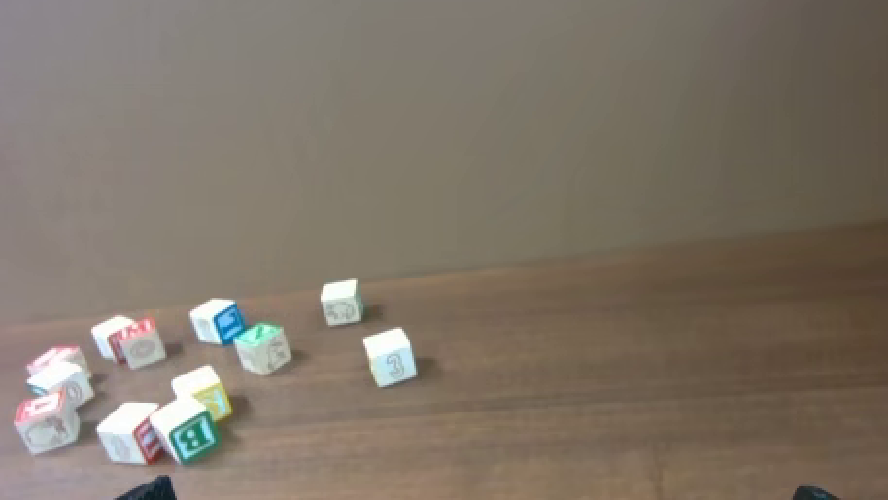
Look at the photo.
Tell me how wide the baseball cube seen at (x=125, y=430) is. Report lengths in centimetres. Something like 3.8 centimetres.
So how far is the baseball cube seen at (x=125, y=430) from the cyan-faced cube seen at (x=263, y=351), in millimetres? About 120 millimetres, straight-line.
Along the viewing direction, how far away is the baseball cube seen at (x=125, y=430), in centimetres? Somewhere near 41.3 centimetres.
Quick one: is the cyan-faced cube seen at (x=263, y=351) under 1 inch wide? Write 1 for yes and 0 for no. 0
